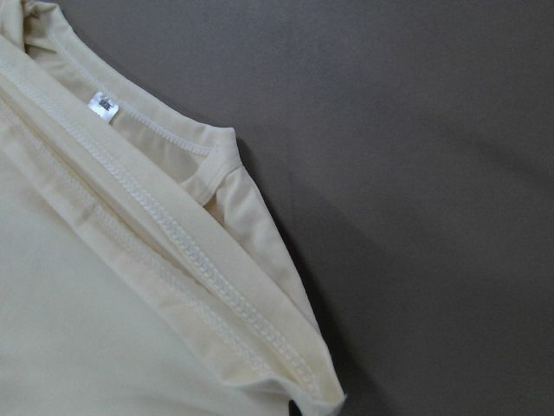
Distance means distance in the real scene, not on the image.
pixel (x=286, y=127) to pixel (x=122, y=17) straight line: 12 centimetres.
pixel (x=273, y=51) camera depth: 20 centimetres.
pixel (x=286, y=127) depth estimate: 20 centimetres.
